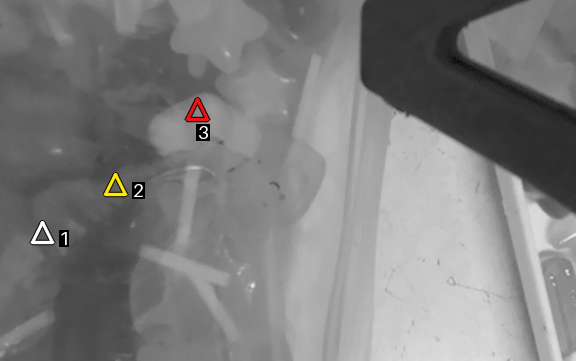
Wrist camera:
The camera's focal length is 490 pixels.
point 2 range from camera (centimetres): 11
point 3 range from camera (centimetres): 11
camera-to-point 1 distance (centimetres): 11
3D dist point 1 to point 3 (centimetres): 4
